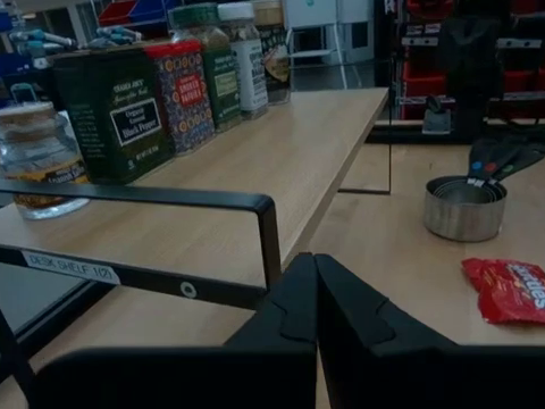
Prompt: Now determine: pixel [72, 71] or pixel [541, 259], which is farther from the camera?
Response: Pixel [541, 259] is farther.

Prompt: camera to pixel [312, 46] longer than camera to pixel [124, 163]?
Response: yes

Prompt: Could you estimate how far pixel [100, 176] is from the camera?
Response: Approximately 23.4 centimeters.

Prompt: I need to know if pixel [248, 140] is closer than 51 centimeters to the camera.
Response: yes

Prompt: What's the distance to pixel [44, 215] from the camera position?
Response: I'd estimate 20.9 centimeters.

